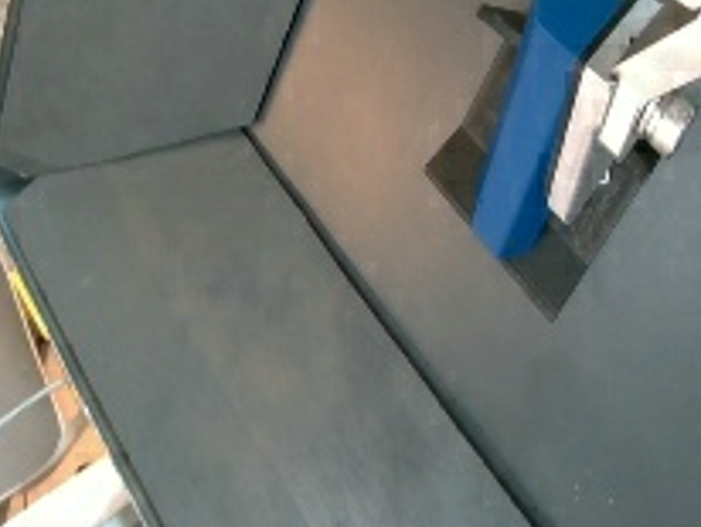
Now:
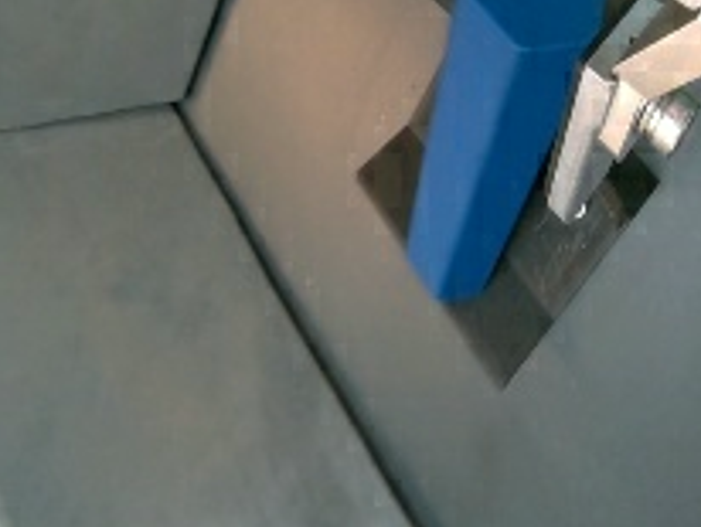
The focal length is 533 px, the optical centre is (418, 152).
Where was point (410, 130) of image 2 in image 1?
[463, 131]
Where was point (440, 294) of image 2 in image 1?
[501, 254]
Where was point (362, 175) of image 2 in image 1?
[428, 170]
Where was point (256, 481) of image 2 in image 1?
[346, 430]
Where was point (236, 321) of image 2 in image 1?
[316, 304]
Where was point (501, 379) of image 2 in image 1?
[552, 313]
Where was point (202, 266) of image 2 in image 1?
[282, 262]
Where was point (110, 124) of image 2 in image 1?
[189, 149]
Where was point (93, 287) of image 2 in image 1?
[191, 288]
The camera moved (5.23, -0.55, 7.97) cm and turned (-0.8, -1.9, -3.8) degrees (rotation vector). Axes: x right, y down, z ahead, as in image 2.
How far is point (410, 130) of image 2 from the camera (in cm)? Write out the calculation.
In image 1: (463, 131)
Lens distortion: small
With the camera's turn undone = (463, 131) rotated by (0.8, 1.9, 3.8) degrees = (482, 127)
Parallax in x = 482 - 410 = 72 px
Pixels from centre = 482 - 418 = 64 px
Depth = (focal length · move right - pixels from centre · move ahead) / parallax = (533 · 5.23 - 64 · 7.97) / 72 = (2787.59 - 510.08) / 72 = 2277.51 / 72 = 31.6 cm
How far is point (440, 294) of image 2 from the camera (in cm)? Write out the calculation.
In image 1: (501, 254)
Lens distortion: small, but non-square pixels can throw off triangulation
Depth by eye ≈ 27.2 cm
